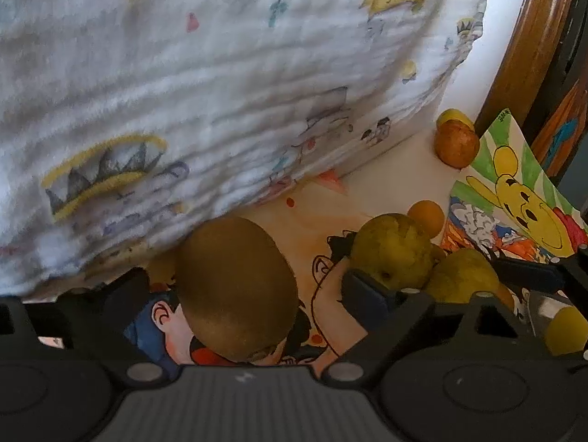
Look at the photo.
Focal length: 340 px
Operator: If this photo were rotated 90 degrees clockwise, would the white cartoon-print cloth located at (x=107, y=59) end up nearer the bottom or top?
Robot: Top
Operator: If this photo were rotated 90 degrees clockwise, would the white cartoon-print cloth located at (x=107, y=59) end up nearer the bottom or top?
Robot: Top
